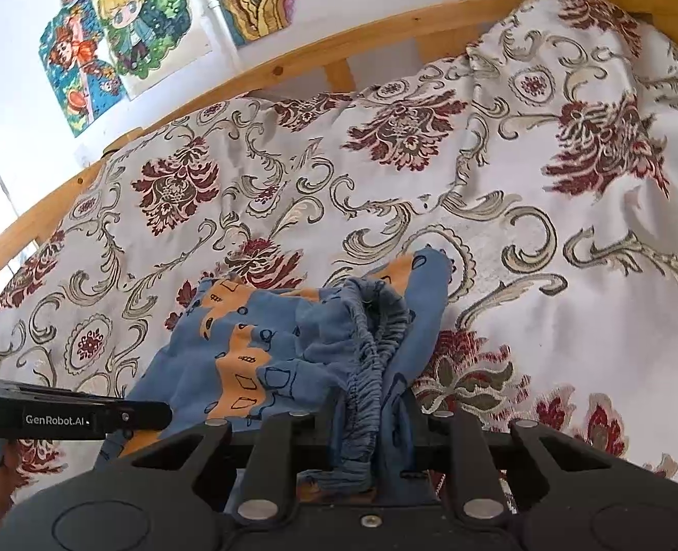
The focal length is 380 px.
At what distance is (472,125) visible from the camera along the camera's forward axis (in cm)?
38.8

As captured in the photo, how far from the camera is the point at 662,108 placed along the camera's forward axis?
0.762ft

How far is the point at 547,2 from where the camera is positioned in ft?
1.40

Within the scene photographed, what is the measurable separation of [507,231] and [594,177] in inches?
3.77

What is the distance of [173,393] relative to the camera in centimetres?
20.8

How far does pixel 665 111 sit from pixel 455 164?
0.23 metres

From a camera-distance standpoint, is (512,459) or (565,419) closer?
(512,459)

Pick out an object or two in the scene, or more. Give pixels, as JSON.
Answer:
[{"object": "gathered elastic waistband", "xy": [378, 342]}]

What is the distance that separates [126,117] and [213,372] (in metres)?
0.92

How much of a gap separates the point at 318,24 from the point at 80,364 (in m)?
0.74

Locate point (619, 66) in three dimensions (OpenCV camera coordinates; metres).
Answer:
(0.301, -0.244, 0.294)

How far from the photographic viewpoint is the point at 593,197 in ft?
0.79

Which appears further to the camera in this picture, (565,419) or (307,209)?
(307,209)

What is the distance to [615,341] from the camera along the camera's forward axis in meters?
0.15

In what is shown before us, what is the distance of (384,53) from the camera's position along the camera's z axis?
65.8cm

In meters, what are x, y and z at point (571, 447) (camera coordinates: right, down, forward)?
(0.053, 0.039, 0.070)

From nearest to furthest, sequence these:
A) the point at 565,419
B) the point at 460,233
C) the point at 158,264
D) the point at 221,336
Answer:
1. the point at 565,419
2. the point at 221,336
3. the point at 460,233
4. the point at 158,264

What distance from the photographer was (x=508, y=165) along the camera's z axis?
0.34 m
